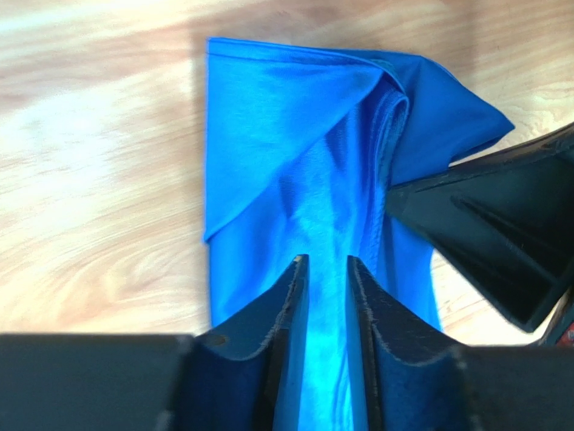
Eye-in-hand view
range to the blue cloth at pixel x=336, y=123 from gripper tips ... 6.7 centimetres.
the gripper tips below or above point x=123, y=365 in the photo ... Above.
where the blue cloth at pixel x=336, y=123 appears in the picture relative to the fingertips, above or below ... Above.
